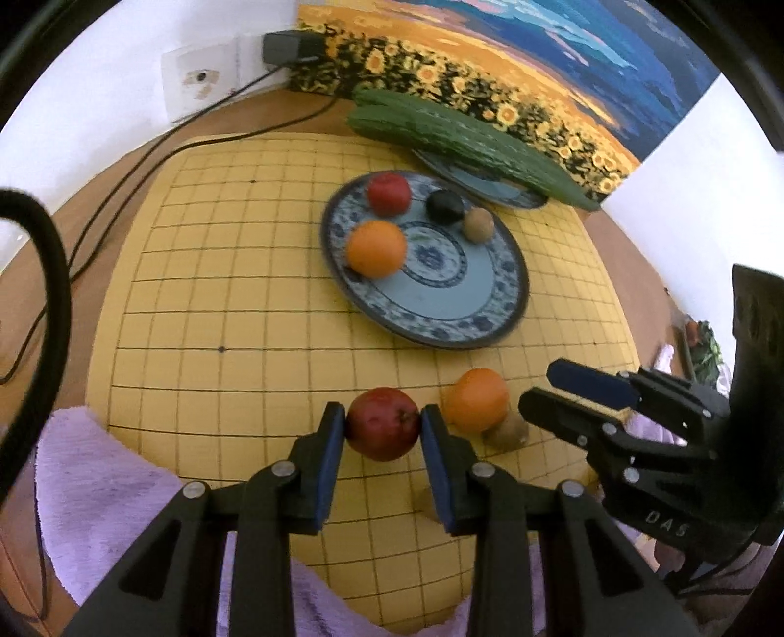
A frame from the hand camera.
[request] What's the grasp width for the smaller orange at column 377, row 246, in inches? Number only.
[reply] 1.3
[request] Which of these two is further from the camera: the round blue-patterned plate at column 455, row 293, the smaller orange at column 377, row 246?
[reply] round blue-patterned plate
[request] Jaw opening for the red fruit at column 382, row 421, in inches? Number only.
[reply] 1.1
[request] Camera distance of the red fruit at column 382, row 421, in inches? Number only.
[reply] 4.3
